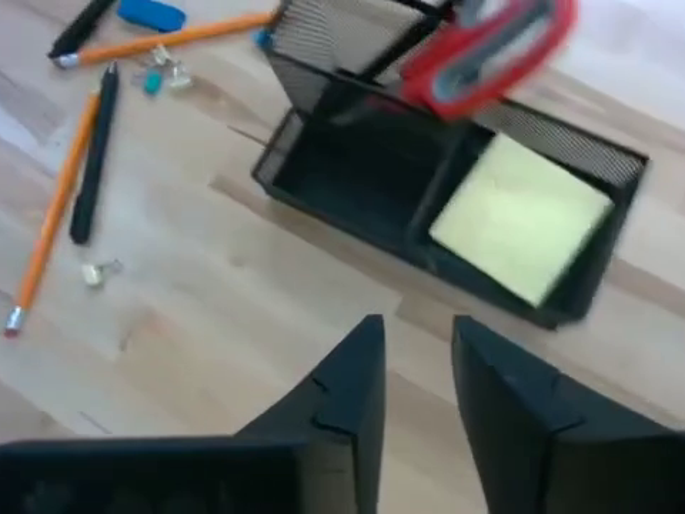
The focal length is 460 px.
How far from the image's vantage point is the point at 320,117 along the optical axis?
0.991 ft

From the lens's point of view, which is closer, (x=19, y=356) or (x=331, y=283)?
(x=331, y=283)

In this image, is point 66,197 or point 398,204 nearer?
point 398,204

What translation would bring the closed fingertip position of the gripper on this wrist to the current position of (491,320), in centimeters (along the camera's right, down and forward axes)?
(7.3, 2.1, 17.7)

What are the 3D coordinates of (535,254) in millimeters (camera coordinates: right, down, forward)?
(114, -1, 266)

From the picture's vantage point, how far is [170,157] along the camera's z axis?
1.127 feet

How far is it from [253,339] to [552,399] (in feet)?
0.845

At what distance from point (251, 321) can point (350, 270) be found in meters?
0.072

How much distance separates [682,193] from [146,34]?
0.403 meters

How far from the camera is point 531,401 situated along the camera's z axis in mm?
65

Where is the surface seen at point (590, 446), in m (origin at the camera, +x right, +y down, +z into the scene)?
(0.028, 0.022, 0.051)

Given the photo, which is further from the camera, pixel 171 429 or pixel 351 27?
pixel 351 27

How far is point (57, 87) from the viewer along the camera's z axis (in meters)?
0.370

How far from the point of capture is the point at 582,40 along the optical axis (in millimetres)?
316

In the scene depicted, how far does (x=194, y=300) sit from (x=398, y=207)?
0.148m

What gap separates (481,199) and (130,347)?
245mm

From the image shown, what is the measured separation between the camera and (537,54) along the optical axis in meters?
0.201

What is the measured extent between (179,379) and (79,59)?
25.5cm

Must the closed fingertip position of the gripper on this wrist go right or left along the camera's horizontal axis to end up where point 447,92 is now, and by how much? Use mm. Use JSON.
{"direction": "right", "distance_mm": 30}

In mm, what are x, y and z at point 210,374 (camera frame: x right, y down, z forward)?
(-83, 75, 305)

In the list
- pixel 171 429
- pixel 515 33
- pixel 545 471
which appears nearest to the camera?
pixel 545 471

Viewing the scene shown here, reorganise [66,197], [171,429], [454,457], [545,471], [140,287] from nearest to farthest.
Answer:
[545,471], [454,457], [171,429], [140,287], [66,197]

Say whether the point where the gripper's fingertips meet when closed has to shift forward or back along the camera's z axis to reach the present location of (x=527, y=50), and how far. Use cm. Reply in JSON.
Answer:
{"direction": "forward", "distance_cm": 9.4}

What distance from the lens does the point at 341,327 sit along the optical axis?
299 mm

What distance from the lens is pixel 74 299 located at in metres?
0.331

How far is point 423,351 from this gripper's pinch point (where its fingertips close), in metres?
0.187

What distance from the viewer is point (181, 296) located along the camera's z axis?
319mm
